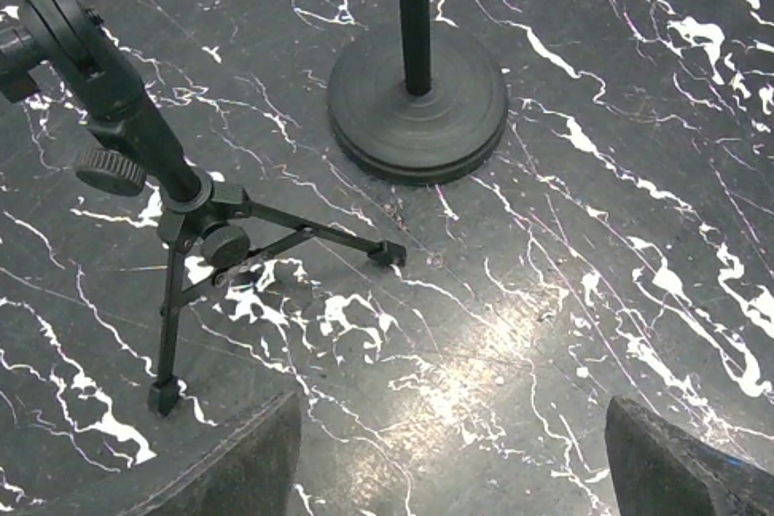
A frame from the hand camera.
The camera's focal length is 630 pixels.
[INFO] end effector tip to the tripod leg @ (x=164, y=392) distance: 0.238 m
[INFO] side shift to align with the round-base stand @ (x=402, y=137): 0.034 m to the left
[INFO] TCP approach offset of the round-base stand @ (x=402, y=137): 0.251 m
